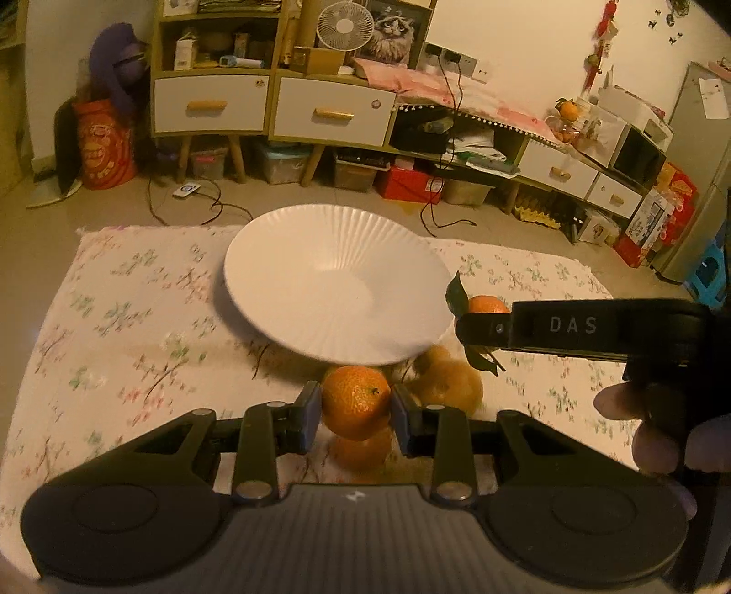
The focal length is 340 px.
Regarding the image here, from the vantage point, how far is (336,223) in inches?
14.37

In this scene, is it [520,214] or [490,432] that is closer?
[490,432]

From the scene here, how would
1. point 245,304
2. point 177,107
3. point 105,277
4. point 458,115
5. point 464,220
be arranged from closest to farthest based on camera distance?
point 245,304, point 105,277, point 177,107, point 458,115, point 464,220

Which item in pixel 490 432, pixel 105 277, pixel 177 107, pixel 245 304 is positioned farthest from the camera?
pixel 177 107

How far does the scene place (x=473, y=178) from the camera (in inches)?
46.67

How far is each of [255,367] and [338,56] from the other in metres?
1.01

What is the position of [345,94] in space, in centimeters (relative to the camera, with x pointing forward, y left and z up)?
(88.2, 2.7, 66.2)

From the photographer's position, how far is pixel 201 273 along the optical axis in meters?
0.31

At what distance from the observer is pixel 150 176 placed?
1.02 meters

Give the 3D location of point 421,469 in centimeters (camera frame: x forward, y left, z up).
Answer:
(22.8, -4.9, -11.5)

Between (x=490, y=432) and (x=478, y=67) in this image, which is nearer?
(x=490, y=432)

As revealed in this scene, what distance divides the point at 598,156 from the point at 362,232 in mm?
1517

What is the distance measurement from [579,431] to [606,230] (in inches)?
65.95

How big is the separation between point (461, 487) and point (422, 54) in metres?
1.40

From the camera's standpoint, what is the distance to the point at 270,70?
787 millimetres

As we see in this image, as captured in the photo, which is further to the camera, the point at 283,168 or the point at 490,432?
the point at 283,168

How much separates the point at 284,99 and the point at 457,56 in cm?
72.3

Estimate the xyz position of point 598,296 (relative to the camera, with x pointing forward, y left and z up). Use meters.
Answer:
(0.457, -0.403, 0.027)

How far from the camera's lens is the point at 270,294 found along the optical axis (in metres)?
0.29

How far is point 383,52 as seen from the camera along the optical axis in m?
0.98

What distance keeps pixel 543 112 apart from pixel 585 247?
0.69 meters

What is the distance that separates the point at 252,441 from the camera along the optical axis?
0.08m

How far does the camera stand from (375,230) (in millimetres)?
369
